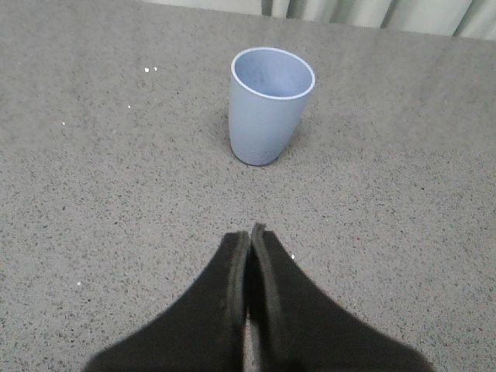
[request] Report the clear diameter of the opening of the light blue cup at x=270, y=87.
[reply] 75 millimetres
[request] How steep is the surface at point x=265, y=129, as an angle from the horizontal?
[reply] 83°
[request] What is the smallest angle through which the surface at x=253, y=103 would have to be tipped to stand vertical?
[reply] 5°
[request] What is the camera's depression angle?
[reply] 51°
